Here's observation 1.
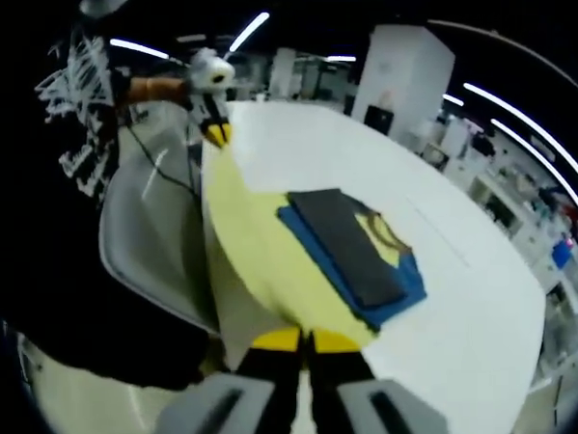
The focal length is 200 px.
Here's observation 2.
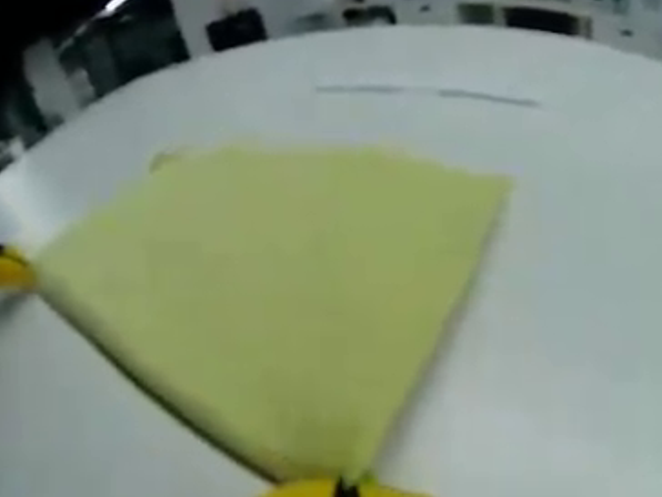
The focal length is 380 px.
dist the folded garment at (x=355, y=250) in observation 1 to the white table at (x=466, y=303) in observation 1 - 11.0 inches
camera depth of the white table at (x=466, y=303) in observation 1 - 10.5 inches
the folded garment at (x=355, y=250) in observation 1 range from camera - 13.9 inches
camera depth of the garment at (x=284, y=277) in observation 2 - 7.5 inches
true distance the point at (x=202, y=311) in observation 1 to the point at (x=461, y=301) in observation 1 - 18.4 inches
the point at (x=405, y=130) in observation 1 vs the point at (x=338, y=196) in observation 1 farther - the point at (x=405, y=130) in observation 1
